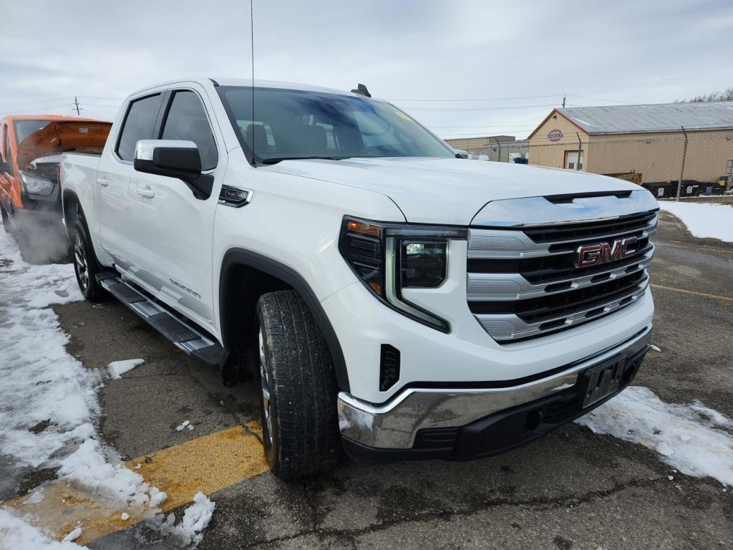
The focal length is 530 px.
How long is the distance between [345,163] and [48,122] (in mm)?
7529

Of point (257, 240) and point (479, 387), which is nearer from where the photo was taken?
point (479, 387)

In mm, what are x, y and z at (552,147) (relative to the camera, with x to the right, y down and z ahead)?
(10857, -7439, 30656)

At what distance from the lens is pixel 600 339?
2.12 metres

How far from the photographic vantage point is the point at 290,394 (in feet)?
6.73

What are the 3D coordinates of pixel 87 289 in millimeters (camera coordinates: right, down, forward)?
(-2718, 143, 5133)

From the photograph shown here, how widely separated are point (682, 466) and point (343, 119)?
2620 mm

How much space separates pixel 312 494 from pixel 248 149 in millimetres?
1652

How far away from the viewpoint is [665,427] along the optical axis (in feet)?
9.34

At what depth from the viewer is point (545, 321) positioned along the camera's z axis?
6.39 ft

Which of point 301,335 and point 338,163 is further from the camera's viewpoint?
point 338,163

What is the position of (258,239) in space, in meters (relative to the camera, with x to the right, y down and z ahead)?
(-0.46, -0.15, 2.22)

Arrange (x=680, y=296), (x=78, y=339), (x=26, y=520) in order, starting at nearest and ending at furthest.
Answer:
(x=26, y=520), (x=78, y=339), (x=680, y=296)

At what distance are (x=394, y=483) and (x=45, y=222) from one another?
6.84 meters

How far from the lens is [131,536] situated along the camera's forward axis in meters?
2.05

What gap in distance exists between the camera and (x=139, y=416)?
3.00 meters

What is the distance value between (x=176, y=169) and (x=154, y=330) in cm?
235

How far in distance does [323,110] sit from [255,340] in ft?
4.81

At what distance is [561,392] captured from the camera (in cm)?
195

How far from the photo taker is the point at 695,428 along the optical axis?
284cm

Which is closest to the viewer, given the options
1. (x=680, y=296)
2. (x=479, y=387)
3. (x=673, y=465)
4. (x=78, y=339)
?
(x=479, y=387)

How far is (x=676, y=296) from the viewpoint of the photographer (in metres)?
5.60

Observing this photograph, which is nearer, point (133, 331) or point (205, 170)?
point (205, 170)
